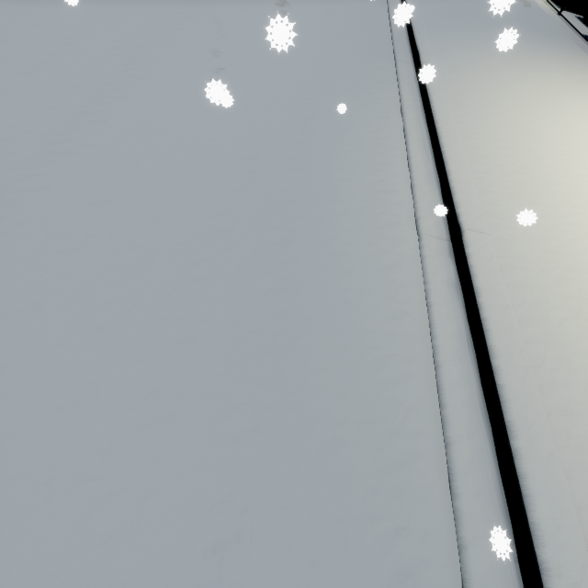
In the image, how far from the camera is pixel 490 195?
3.89 meters

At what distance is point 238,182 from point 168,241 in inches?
46.4

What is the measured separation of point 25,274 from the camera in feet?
8.27

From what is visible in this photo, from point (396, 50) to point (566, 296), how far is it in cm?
631

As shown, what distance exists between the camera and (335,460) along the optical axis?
2221mm

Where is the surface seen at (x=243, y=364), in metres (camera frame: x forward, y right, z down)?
(2.46, -0.43, 0.59)

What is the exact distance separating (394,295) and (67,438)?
2.99 metres

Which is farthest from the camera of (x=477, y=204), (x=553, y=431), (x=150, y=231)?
(x=477, y=204)

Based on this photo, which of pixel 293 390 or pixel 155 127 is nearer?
pixel 293 390

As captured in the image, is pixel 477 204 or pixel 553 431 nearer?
pixel 553 431

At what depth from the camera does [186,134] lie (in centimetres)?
387

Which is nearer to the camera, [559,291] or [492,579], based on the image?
[492,579]

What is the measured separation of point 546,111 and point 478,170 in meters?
3.27

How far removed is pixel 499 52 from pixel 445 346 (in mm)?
8311

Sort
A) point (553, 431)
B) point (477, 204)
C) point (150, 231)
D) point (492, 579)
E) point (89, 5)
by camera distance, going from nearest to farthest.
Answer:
point (492, 579)
point (553, 431)
point (150, 231)
point (477, 204)
point (89, 5)

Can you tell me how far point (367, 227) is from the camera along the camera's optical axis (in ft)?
11.7

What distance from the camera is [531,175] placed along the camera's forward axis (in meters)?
4.36

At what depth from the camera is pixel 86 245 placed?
2770 millimetres

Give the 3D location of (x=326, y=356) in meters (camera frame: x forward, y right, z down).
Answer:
(2.62, 0.29, 0.55)

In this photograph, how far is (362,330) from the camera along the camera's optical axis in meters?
2.82

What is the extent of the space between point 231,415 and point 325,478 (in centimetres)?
82

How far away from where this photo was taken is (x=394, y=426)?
2.41 metres

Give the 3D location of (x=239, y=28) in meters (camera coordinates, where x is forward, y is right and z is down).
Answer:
(5.79, -1.08, -5.22)
